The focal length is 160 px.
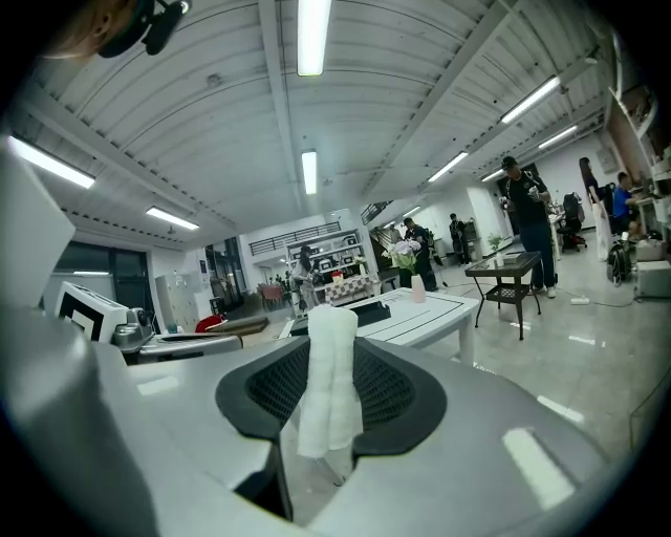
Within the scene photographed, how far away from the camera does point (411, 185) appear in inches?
166.51

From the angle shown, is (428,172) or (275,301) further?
(275,301)

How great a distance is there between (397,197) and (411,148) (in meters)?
2.047

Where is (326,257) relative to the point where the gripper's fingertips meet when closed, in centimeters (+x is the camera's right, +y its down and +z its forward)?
(-18.6, -19.5, 379.7)

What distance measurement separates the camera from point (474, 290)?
2262mm

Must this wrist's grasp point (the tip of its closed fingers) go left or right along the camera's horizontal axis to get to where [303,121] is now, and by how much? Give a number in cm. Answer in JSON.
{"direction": "left", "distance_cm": 37.9}

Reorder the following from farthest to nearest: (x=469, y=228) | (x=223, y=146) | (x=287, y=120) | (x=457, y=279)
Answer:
(x=469, y=228) → (x=457, y=279) → (x=223, y=146) → (x=287, y=120)

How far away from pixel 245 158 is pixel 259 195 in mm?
1123

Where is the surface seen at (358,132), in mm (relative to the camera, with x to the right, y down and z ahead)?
(359, -1978, 1988)

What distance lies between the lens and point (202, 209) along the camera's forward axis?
2.541 meters

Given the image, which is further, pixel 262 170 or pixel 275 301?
pixel 275 301

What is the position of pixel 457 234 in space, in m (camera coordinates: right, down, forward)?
(3.891, -0.908, 4.225)

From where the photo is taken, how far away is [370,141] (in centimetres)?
221.7

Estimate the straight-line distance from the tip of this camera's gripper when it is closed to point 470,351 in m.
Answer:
0.712

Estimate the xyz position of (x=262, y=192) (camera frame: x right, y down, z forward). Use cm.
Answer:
(-144.4, -142.6, 288.1)

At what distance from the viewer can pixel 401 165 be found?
3.098 meters

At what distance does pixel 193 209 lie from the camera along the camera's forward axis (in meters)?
2.277

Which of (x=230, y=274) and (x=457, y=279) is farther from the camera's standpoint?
(x=230, y=274)

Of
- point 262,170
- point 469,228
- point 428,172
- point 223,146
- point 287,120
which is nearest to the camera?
point 287,120

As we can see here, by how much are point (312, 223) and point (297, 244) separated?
1.318 metres

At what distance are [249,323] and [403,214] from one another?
5861 mm

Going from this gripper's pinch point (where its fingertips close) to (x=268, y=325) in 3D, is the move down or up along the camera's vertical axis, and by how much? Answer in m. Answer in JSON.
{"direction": "down", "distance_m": 1.560}

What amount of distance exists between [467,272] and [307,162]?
234.8 centimetres

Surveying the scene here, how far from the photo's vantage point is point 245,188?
101.68 inches

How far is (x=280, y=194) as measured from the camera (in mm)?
3212

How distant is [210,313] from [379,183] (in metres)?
5.882

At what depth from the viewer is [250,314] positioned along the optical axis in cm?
475.2
